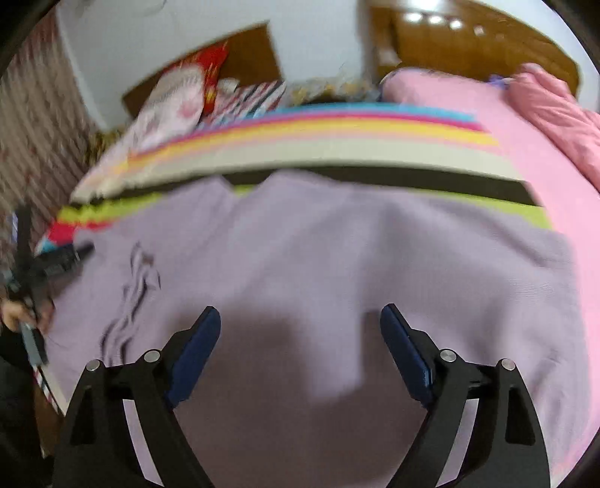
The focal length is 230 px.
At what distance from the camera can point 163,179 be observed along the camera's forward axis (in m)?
0.303

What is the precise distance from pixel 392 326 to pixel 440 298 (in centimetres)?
4.4

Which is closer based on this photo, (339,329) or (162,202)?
(339,329)

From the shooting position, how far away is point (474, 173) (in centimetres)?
20.1

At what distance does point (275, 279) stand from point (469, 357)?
127 mm

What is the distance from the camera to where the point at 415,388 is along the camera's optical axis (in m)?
0.063

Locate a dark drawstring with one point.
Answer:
(131, 300)

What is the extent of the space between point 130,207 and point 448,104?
0.896 metres

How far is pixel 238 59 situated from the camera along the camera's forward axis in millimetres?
1106

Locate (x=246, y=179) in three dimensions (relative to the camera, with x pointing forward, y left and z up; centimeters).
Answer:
(24.6, 6.4, 7.5)

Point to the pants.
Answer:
(338, 255)

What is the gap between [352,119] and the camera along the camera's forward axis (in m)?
0.306

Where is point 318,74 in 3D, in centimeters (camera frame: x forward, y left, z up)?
(119.0, -9.5, 111.2)

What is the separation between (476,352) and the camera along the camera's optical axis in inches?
3.54

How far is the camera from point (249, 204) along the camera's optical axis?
18.2cm

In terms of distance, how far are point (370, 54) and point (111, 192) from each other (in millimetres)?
1491

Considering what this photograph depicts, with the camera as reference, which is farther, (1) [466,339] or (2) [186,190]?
(2) [186,190]

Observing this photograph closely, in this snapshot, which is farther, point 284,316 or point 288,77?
point 288,77

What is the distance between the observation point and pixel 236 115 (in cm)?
96.4
